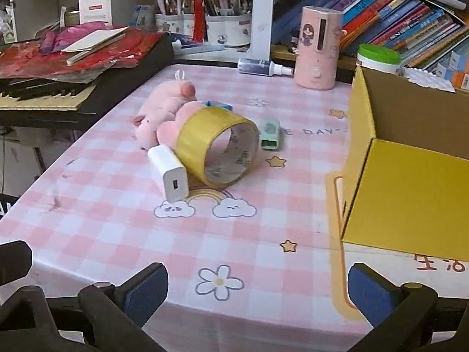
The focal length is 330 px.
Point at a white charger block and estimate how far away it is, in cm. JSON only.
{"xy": [169, 173], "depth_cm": 32.8}
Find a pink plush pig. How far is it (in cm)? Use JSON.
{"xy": [161, 106], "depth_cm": 40.9}
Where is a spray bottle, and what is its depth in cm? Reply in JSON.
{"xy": [263, 66], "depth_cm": 67.1}
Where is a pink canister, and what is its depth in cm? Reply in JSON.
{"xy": [319, 48], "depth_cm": 58.9}
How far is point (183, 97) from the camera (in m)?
0.418
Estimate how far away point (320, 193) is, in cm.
37.9
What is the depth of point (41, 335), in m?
0.057
